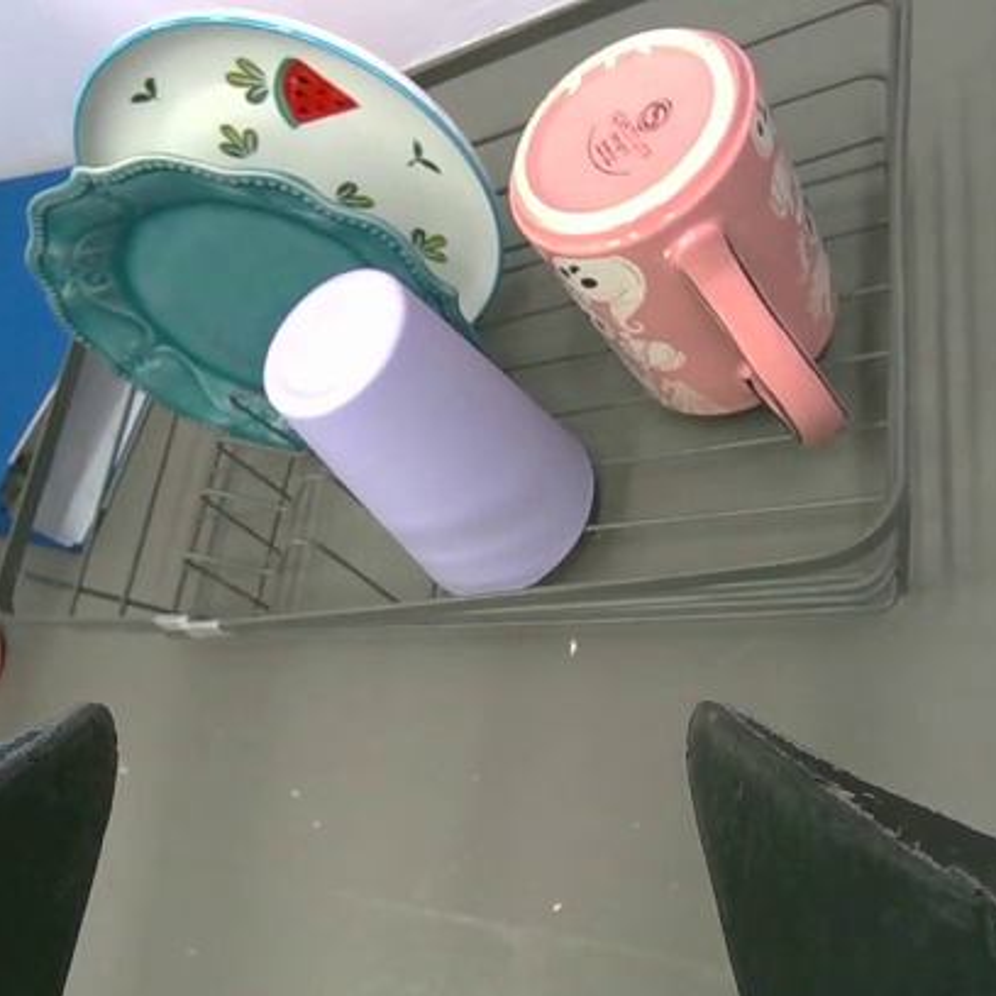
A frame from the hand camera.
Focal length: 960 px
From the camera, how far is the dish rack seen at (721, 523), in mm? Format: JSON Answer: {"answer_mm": 393}
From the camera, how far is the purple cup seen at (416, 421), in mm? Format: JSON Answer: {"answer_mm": 325}
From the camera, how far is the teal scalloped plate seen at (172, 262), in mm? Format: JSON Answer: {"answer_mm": 413}
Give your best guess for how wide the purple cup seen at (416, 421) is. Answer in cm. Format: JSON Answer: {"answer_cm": 7.0}
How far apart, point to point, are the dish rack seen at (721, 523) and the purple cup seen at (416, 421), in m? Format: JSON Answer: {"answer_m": 0.145}
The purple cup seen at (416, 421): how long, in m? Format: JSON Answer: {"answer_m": 0.143}
